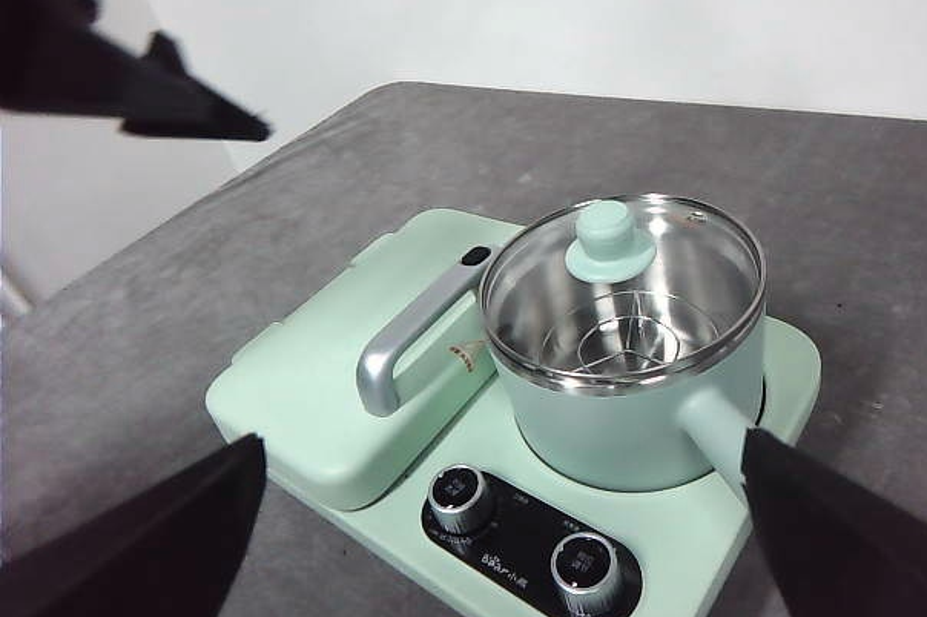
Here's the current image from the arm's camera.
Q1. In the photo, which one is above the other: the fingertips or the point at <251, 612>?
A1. the fingertips

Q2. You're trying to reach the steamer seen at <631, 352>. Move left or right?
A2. right

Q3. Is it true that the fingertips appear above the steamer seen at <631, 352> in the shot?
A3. no

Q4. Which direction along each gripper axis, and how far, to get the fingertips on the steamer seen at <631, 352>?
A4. right: 7.3 cm, then down: 10.6 cm, then forward: 25.3 cm

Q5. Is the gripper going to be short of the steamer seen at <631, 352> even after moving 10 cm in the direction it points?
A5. yes

